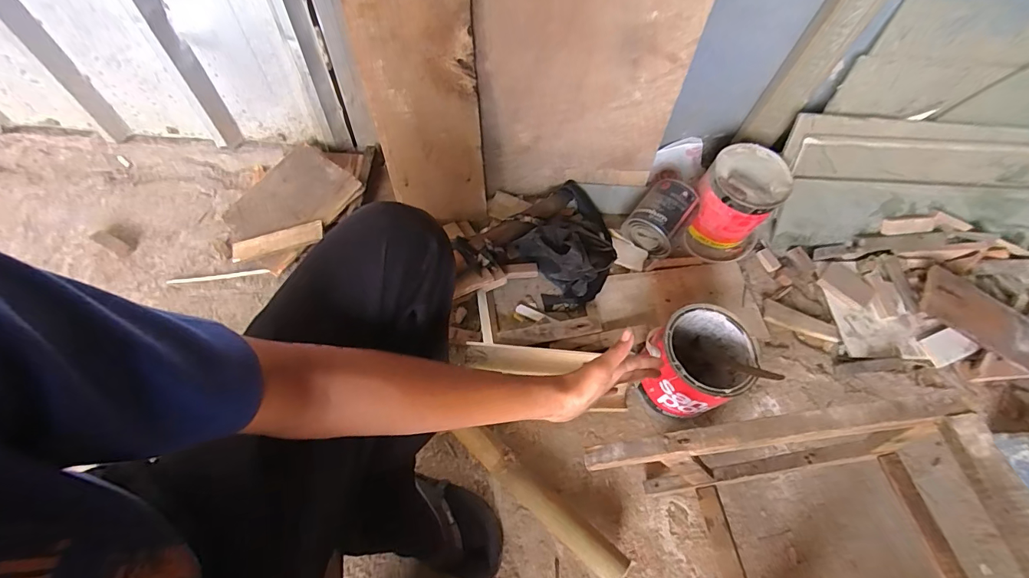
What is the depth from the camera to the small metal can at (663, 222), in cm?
89.9
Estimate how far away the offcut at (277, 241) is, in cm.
88.8
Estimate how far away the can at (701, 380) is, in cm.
73.5
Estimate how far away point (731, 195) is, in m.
0.826
